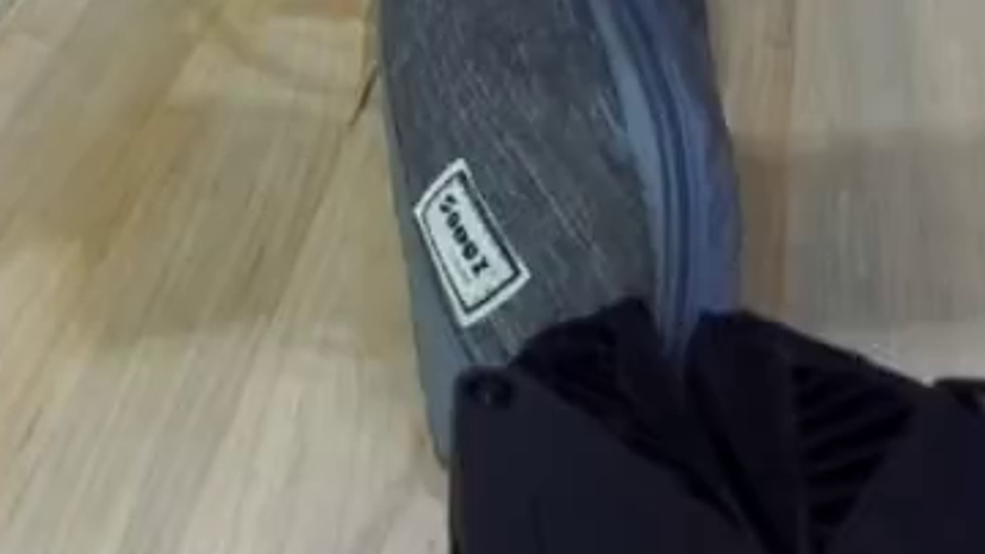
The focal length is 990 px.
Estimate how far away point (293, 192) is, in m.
0.31
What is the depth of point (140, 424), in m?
0.26
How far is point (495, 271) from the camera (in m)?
0.23
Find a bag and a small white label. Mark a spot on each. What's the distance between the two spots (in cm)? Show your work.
Bag: pixel (560, 148), depth ≈ 21.3 cm
Small white label: pixel (481, 271), depth ≈ 22.9 cm
Difference in the image plane ≈ 3.1 cm
Depth difference = 22.9 − 21.3 = 1.6 cm
Straight-line distance = √(difference in the image plane² + depth difference²) = √(3.1² + 1.6²) = 3.5 cm
